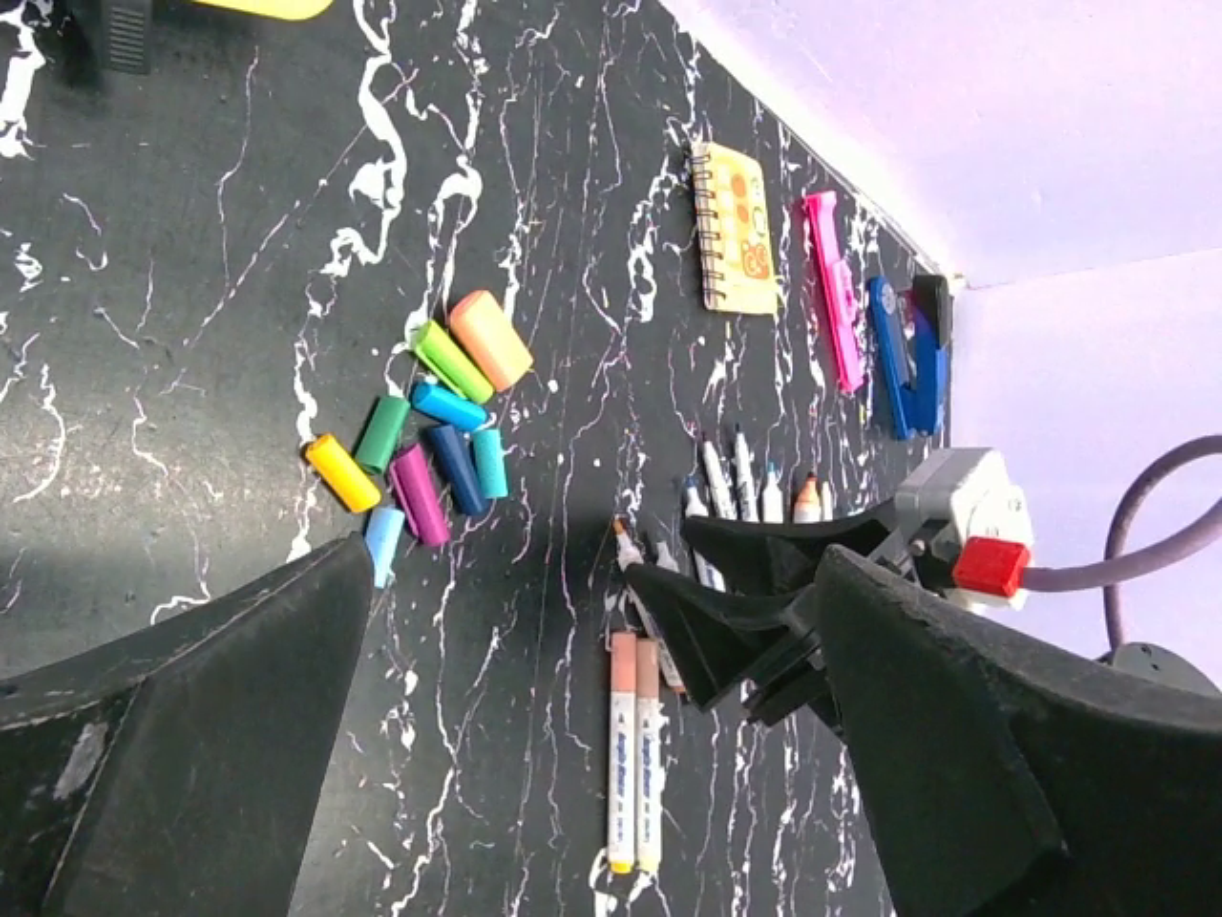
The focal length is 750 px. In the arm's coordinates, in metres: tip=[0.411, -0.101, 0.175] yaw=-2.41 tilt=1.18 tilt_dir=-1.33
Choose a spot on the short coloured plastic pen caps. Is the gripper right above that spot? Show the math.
Short coloured plastic pen caps: at (459, 470)
Where the gripper would land: (237, 543)
Error right in the image ≈ 0.087 m
Error up in the image ≈ 0.029 m
Image right, in the arm's axes = (cos(yaw), sin(yaw)) = (cos(-2.41), sin(-2.41)) = (-0.744, -0.668)
Image up, in the arm's axes = (-sin(yaw), cos(yaw)) = (0.668, -0.744)
Move = error right * image right + error up * image up = 0.087 * (-0.744, -0.668) + 0.029 * (0.668, -0.744) = (-0.045, -0.080) m
Target = tip + move = (0.411, -0.101) + (-0.045, -0.080) = (0.366, -0.181) m
Length of the move = sqrt((-0.045)^2 + (-0.080)^2) = 0.092 m
Lined up (within 0.02 m)? 0.092 >= 0.02, so no
